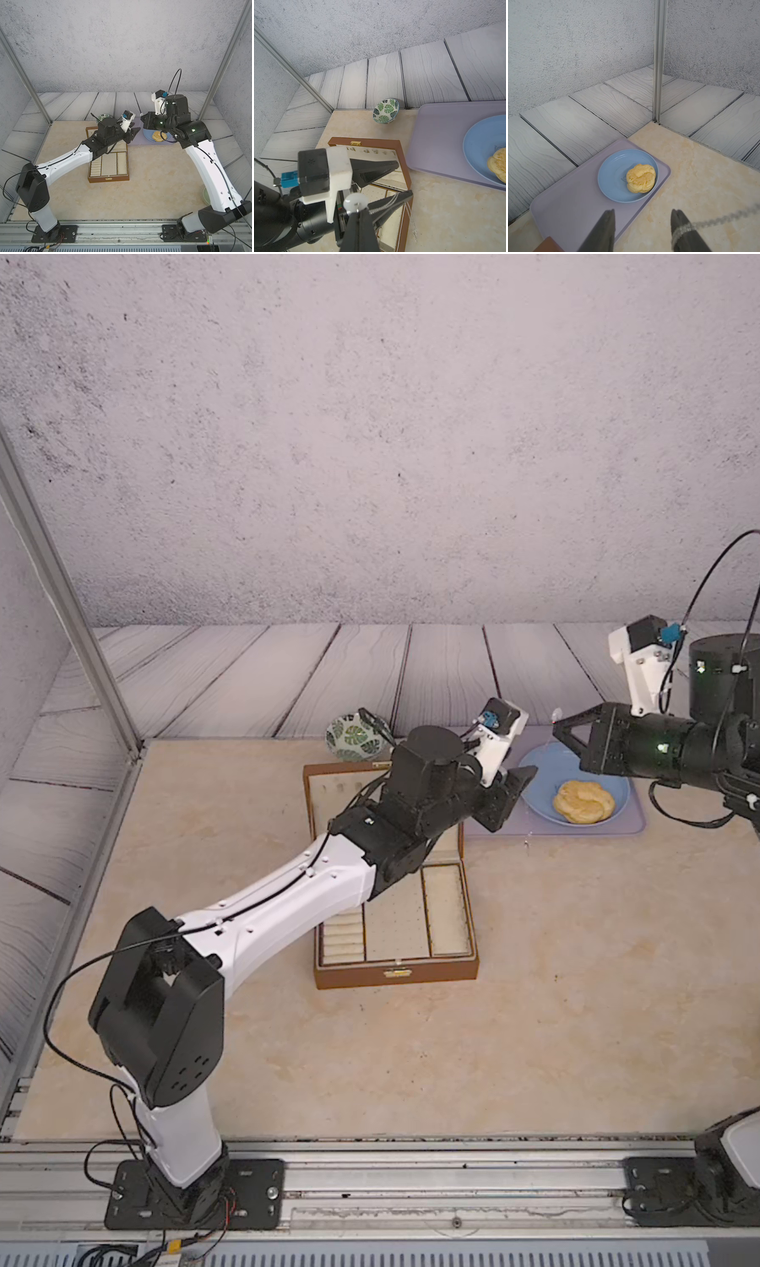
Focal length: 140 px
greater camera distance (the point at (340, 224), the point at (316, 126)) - The point at (316, 126)
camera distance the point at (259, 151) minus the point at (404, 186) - 16.0 centimetres
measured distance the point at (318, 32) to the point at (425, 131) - 54.1 centimetres
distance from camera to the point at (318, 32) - 53.1 centimetres
